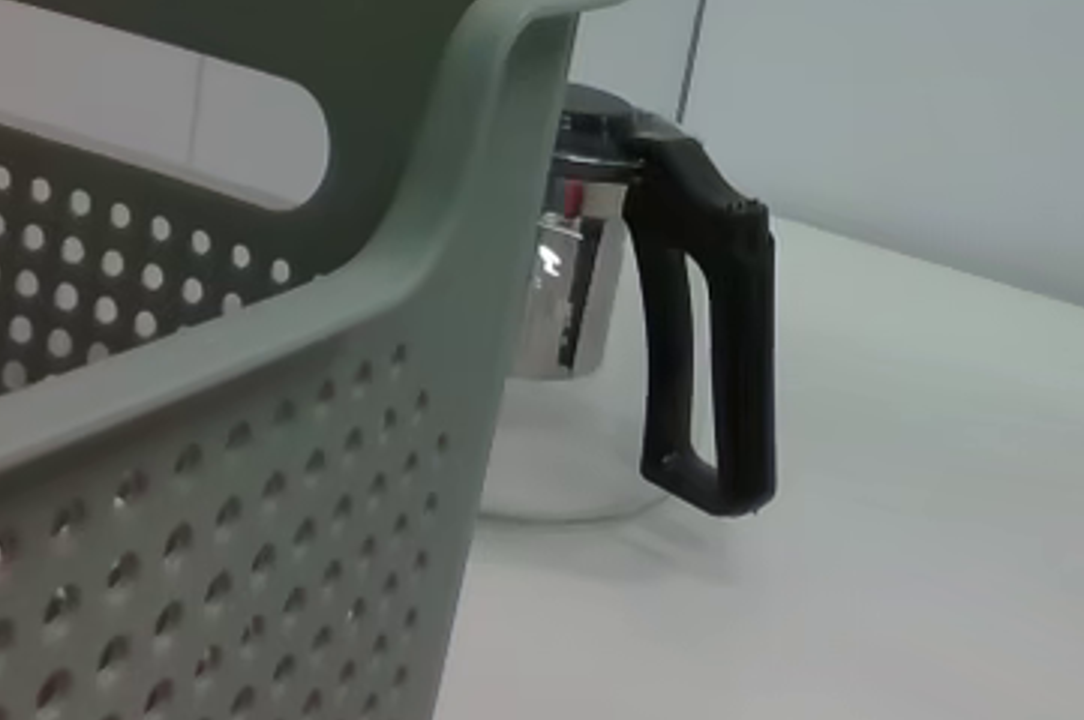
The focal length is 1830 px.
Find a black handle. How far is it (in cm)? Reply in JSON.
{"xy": [686, 214], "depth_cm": 51.3}
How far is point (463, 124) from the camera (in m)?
0.251
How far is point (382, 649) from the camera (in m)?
0.285
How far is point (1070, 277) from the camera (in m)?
0.906
